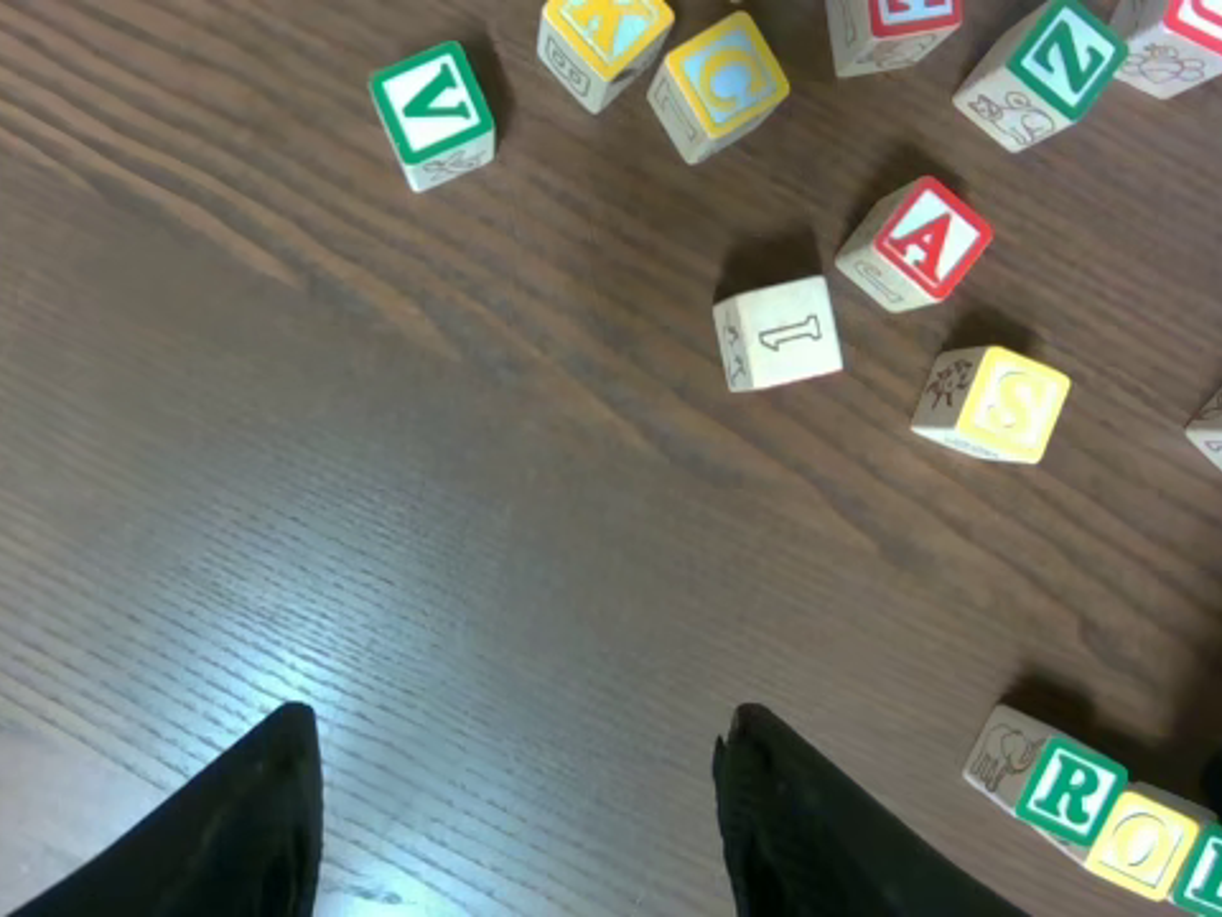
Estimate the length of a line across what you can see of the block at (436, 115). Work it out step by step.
Real size ≈ 3.0 cm
Edge pixels: (390, 136), (482, 96)
Size in pixels = √((482 − 390)² + (136 − 96)²) = 100 px
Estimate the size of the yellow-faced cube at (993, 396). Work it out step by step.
Real size ≈ 3.5 cm
Edge pixels: (970, 455), (1011, 351)
Size in pixels = √((1011 − 970)² + (455 − 351)²) = 112 px
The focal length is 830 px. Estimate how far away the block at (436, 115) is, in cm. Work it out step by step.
Depth = focal length × real size ÷ size in pixels = 830 × 3.0 ÷ 100 = 24.9 cm
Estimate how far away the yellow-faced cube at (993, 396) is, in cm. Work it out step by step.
Depth = focal length × real size ÷ size in pixels = 830 × 3.5 ÷ 112 = 25.9 cm
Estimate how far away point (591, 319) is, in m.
0.284
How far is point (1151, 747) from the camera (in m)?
0.298
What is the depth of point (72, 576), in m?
0.284
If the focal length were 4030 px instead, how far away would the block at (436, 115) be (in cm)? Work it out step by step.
Depth = focal length × real size ÷ size in pixels = 4030 × 3.0 ÷ 100 = 120.9 cm
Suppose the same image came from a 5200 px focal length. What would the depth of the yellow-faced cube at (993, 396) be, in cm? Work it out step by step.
Depth = focal length × real size ÷ size in pixels = 5200 × 3.5 ÷ 112 = 162.5 cm
